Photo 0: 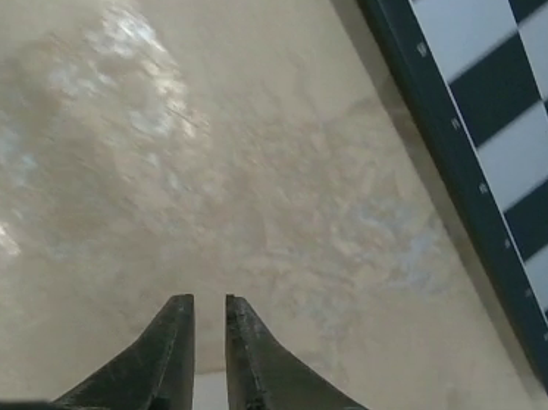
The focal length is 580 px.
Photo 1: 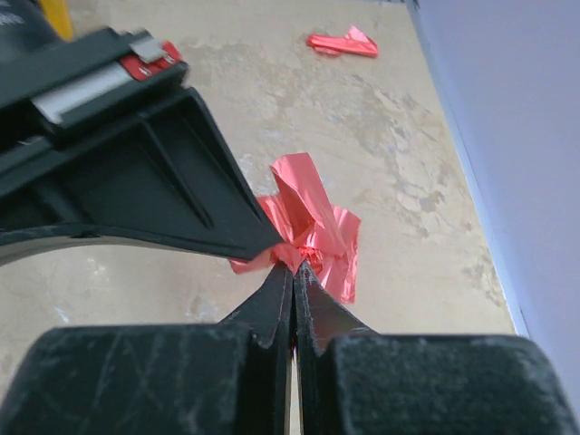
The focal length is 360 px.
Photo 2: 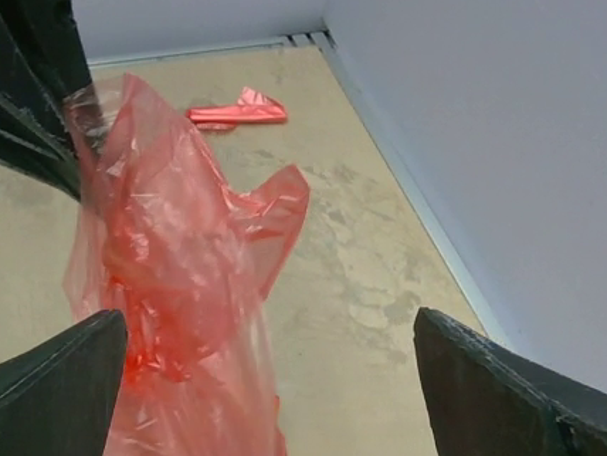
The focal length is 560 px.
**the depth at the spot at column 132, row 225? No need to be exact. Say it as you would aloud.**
One hundred eighty-eight millimetres

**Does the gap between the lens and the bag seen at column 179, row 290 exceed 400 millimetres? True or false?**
False

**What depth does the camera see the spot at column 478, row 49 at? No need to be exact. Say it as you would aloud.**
Five hundred eighty-five millimetres

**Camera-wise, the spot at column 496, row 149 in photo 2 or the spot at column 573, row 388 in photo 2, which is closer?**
The spot at column 573, row 388 in photo 2

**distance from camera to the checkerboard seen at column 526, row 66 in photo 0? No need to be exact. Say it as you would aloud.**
Two hundred forty-nine millimetres

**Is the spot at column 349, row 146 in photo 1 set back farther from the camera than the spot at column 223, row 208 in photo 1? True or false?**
True

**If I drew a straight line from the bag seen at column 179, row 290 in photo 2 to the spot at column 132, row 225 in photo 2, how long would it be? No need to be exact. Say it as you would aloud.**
Twenty-eight millimetres

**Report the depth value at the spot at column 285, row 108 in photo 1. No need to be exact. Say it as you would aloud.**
Five hundred forty-two millimetres

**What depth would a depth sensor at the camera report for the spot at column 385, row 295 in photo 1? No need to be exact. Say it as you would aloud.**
Four hundred eighty-eight millimetres

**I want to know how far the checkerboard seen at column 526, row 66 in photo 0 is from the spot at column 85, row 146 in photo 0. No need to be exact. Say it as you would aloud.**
One hundred eighty millimetres

